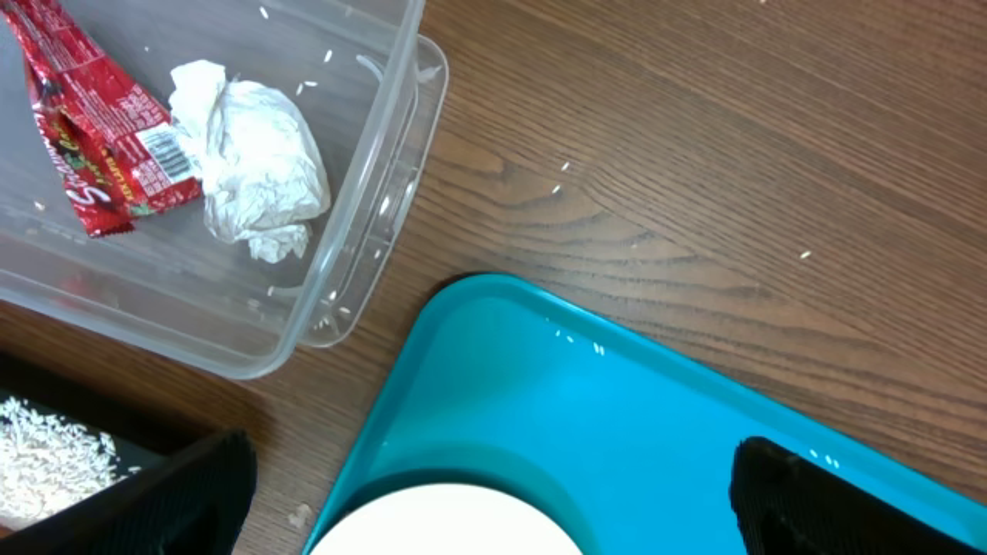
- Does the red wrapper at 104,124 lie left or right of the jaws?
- left
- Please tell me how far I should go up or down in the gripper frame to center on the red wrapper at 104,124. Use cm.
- up: 3.4 cm
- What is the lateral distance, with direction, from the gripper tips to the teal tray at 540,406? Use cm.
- right: 2.8 cm
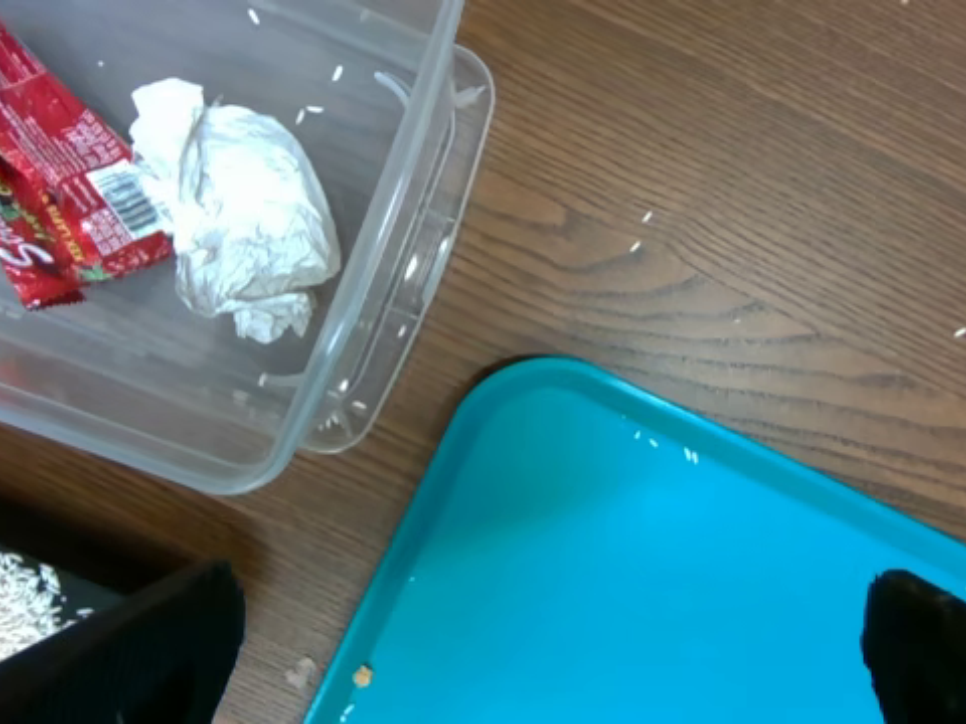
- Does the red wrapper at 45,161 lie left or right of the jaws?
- left
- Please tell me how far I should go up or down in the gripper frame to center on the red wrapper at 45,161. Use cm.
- up: 3.4 cm
